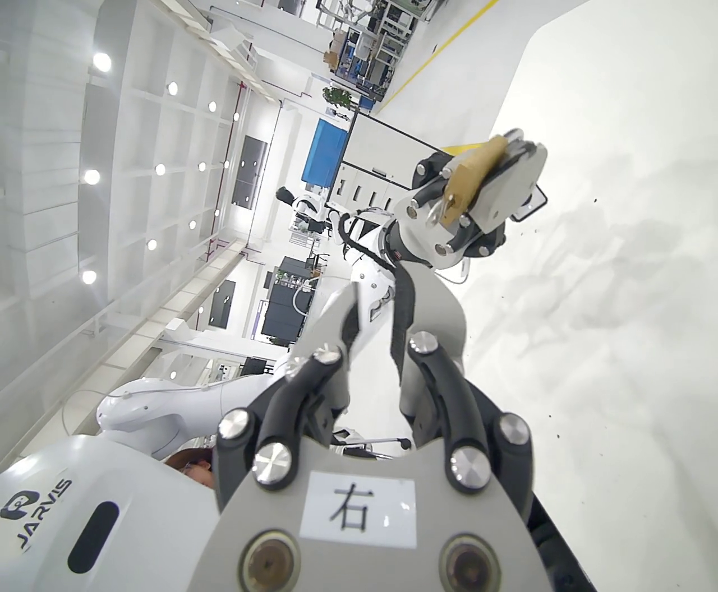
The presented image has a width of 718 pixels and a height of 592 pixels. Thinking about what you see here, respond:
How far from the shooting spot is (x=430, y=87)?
10.590 feet

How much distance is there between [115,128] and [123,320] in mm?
2918

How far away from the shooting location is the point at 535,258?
1.141ft

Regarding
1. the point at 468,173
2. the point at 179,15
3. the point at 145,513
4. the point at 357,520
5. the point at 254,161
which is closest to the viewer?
the point at 357,520

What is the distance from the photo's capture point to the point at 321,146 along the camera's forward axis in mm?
1900

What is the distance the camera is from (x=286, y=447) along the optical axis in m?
0.06

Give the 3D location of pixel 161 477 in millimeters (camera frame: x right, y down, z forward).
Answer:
(-261, 250, 327)

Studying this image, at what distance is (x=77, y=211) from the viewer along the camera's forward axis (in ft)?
9.69

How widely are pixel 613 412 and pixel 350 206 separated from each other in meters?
1.89

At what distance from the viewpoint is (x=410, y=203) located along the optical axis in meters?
0.22

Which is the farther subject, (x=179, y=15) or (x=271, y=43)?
(x=271, y=43)

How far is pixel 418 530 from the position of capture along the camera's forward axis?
2.04 inches

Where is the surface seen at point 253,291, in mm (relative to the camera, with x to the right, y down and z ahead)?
(-2480, 129, 6126)

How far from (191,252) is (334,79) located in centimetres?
452.1

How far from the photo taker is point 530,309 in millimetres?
339

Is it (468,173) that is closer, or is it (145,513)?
(468,173)

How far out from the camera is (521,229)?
0.38m

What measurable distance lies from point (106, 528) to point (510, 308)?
0.54m

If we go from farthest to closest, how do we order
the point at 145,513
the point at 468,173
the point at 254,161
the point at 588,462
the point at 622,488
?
the point at 254,161, the point at 145,513, the point at 588,462, the point at 622,488, the point at 468,173

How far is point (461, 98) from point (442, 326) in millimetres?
2949

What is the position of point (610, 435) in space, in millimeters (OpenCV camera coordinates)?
(218, 131, 222)

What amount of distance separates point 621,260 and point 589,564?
275 millimetres

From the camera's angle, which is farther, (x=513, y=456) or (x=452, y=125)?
(x=452, y=125)
